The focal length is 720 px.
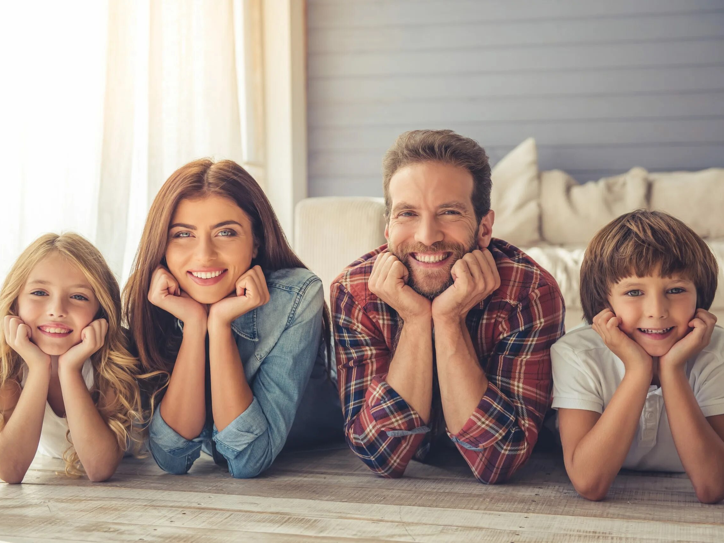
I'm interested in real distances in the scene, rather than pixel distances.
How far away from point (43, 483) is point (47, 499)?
0.44 feet

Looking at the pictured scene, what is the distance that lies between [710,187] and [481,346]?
2351 mm

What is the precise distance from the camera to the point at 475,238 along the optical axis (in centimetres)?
149

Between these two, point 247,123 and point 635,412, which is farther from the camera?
point 247,123

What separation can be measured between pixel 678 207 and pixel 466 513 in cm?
260

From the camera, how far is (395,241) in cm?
147

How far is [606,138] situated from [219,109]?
2.09 meters

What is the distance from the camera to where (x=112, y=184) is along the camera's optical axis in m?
2.44

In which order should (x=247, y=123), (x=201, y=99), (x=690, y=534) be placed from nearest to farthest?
(x=690, y=534)
(x=201, y=99)
(x=247, y=123)

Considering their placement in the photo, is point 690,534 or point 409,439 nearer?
point 690,534

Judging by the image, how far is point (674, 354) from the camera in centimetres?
125

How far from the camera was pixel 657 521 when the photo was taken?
1180 mm

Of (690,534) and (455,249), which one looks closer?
(690,534)

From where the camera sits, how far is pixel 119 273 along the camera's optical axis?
8.10ft

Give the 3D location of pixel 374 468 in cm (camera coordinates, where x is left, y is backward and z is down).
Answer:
(-3, -146, 40)

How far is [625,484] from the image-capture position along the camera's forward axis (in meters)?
1.40

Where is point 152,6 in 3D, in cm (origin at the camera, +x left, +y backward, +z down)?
(80, -275, -101)

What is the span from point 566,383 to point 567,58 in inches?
120

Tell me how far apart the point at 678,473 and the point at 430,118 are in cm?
300

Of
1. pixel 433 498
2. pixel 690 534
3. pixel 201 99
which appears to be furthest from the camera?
pixel 201 99

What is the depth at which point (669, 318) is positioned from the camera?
1292 mm

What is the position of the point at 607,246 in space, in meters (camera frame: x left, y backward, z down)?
(-0.47, -1.40, -0.05)

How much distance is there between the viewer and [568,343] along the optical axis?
1414 mm
